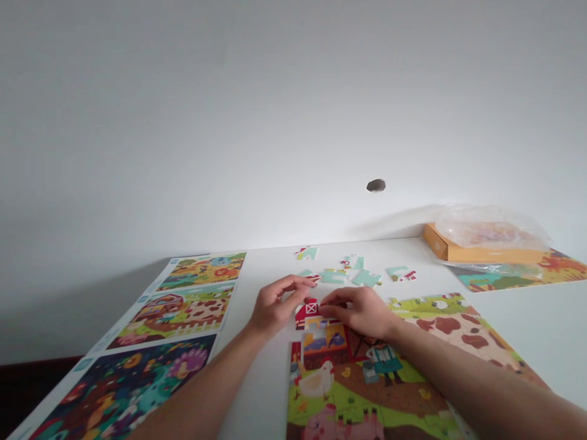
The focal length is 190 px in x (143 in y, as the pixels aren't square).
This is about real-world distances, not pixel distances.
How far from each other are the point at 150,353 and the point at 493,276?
62.3cm

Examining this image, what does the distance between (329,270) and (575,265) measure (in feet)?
1.812

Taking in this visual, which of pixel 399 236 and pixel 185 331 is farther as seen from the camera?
pixel 399 236

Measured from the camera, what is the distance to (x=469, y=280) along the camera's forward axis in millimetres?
313

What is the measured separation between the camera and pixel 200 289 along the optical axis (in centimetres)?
44.4

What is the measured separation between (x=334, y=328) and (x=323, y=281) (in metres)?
0.113

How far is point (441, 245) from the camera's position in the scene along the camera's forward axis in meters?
0.366

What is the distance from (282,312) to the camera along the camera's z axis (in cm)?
27.1

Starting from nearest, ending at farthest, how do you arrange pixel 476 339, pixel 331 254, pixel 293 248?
1. pixel 476 339
2. pixel 331 254
3. pixel 293 248

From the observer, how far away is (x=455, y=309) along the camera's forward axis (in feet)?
0.894

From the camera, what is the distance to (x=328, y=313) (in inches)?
11.48

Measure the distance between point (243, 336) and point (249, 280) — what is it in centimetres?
17.1

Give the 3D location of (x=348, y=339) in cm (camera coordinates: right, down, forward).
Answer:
(8.3, 23.9, 27.8)

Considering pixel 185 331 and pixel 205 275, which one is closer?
pixel 185 331

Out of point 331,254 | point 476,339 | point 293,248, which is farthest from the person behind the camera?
point 293,248

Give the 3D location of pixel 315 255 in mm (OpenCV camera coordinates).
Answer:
(58, 120, 484)

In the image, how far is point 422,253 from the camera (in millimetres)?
411

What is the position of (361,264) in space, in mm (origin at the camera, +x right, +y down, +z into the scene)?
(157, 138, 422)

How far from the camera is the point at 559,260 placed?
29.7cm

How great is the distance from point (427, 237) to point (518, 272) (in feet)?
0.665

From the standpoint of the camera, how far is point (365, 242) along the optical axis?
1.658ft

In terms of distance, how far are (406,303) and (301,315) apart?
0.612ft
